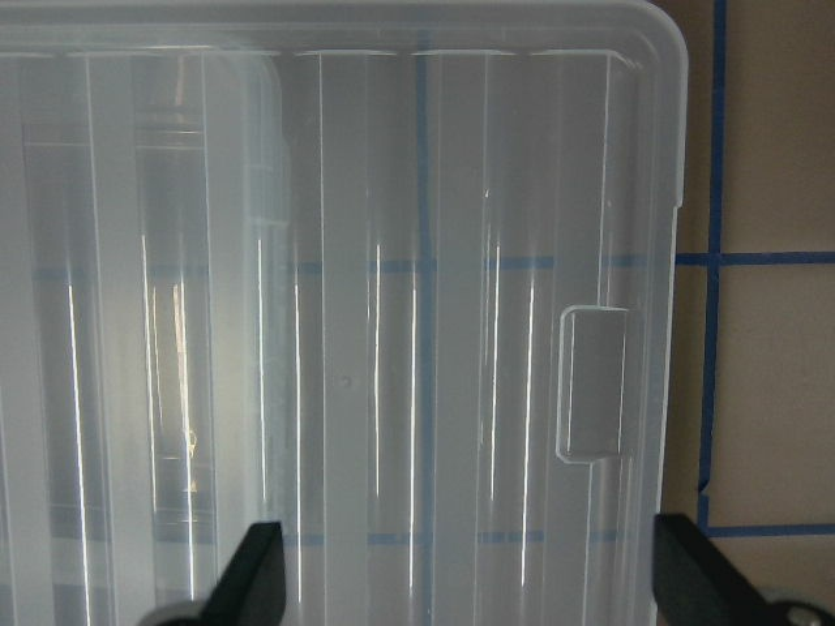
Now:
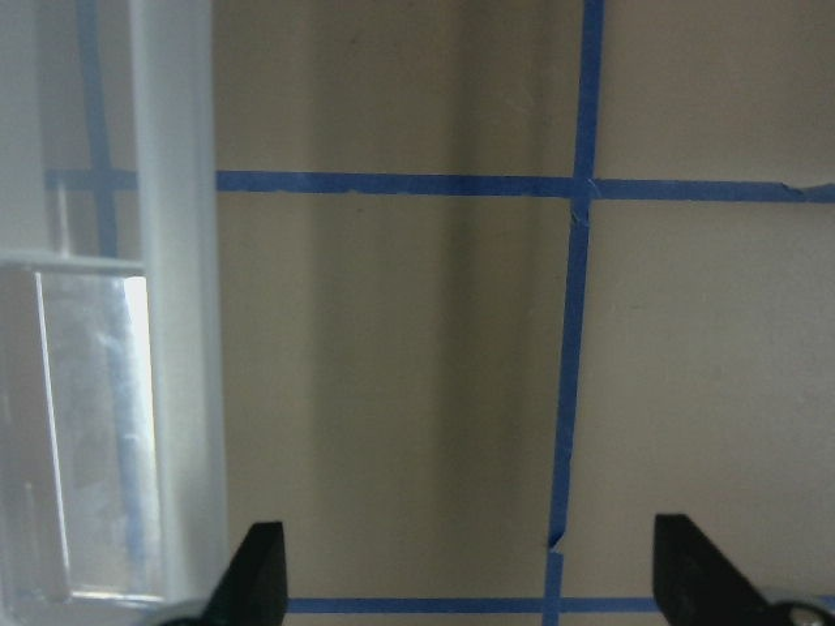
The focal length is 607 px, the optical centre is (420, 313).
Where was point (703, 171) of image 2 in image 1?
[786, 246]
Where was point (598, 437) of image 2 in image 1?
[729, 415]
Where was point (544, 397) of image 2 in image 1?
[694, 390]
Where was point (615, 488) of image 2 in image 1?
[741, 449]
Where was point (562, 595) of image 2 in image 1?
[709, 525]
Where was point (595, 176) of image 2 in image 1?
[721, 252]
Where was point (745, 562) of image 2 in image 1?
[830, 499]
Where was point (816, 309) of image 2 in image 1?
out of view
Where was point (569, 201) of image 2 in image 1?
[706, 267]
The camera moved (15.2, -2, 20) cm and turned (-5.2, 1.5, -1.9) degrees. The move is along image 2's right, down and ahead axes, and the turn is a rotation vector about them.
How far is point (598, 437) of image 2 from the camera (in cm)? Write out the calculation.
In image 1: (729, 415)
Lens distortion: small
Corrected for the turn = (729, 415) rotated by (5.2, -1.5, 1.9) degrees = (703, 368)
Shift in x = 703 - 598 = 105 px
Pixels from centre = 703 - 420 = 283 px
Depth = (focal length · move right - pixels from centre · move ahead) / shift = (607 · 15.2 - 283 · 20) / 105 = (9226.4 - 5660) / 105 = 3566.4 / 105 = 34.0 cm
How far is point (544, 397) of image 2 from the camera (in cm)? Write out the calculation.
In image 1: (694, 390)
Lens distortion: small
Corrected for the turn = (694, 390) rotated by (5.2, -1.5, 1.9) degrees = (671, 343)
Shift in x = 671 - 544 = 127 px
Pixels from centre = 671 - 420 = 251 px
Depth = (focal length · move right - pixels from centre · move ahead) / shift = (607 · 15.2 - 251 · 20) / 127 = (9226.4 - 5020) / 127 = 4206.4 / 127 = 33.1 cm
